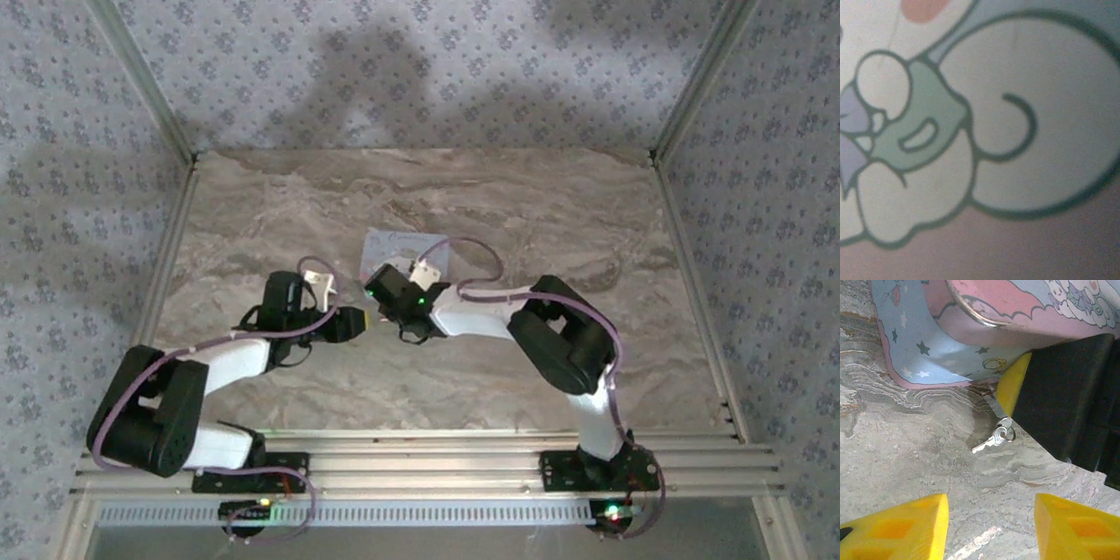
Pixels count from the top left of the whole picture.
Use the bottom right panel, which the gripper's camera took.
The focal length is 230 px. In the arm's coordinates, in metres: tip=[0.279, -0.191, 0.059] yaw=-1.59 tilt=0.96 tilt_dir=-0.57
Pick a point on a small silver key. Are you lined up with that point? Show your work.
Small silver key: pixel (994, 439)
Going straight down, the gripper lands at: (941, 503)
Gap right in the picture ≈ 0.037 m
Gap up in the picture ≈ 0.042 m
Picture right, in the arm's axes = (cos(yaw), sin(yaw)) = (cos(-1.59), sin(-1.59)) = (-0.019, -1.000)
Picture up, in the arm's axes = (-sin(yaw), cos(yaw)) = (1.000, -0.019)
Move = gap right * picture right + gap up * picture up = 0.037 * (-0.019, -1.000) + 0.042 * (1.000, -0.019) = (0.041, -0.038) m
New position = tip + move = (0.279, -0.191) + (0.041, -0.038) = (0.320, -0.229) m
Distance to move = sqrt(0.041^2 + (-0.038)^2) = 0.056 m
Lined up (within 0.02 m)? 0.056 >= 0.02, so no
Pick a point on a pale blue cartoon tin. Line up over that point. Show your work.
Pale blue cartoon tin: pixel (933, 350)
Going straight down, the gripper lands at: (941, 503)
Gap right in the picture ≈ -0.030 m
Gap up in the picture ≈ 0.060 m
Picture right, in the arm's axes = (cos(yaw), sin(yaw)) = (cos(-1.59), sin(-1.59)) = (-0.019, -1.000)
Picture up, in the arm's axes = (-sin(yaw), cos(yaw)) = (1.000, -0.019)
Move = gap right * picture right + gap up * picture up = -0.030 * (-0.019, -1.000) + 0.060 * (1.000, -0.019) = (0.061, 0.029) m
New position = tip + move = (0.279, -0.191) + (0.061, 0.029) = (0.340, -0.162) m
Distance to move = sqrt(0.061^2 + 0.029^2) = 0.068 m
Lined up before moving (within 0.02 m)? 0.068 >= 0.02, so no
